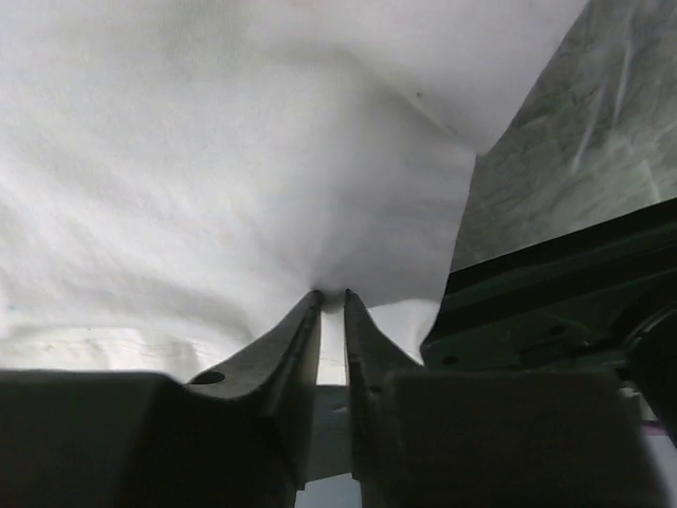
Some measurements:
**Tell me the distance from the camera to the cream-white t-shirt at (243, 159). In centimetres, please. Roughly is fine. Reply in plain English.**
Close to 11 centimeters.

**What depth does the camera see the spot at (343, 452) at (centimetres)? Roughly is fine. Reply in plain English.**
23 centimeters.

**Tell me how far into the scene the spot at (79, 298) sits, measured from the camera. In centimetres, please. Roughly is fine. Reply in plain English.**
I'd say 14 centimeters.

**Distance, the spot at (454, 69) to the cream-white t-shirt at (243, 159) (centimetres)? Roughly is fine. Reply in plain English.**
Estimated: 6 centimeters.

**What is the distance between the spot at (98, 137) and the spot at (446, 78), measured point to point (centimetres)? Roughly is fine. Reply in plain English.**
My estimate is 9 centimeters.

